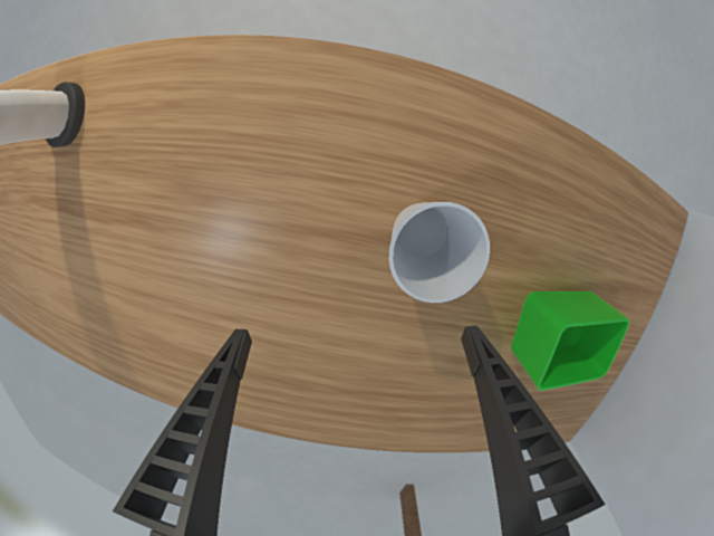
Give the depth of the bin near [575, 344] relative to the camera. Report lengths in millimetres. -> I'd say 355 millimetres.
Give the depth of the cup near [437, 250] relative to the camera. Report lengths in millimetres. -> I'd say 301 millimetres.
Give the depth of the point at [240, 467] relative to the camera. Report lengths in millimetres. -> I'd say 1729 millimetres.
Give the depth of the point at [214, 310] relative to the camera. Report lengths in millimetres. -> I'd say 329 millimetres.
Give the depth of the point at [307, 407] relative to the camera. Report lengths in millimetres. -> I'd say 385 millimetres.
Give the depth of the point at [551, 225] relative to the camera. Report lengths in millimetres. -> I'd say 295 millimetres.
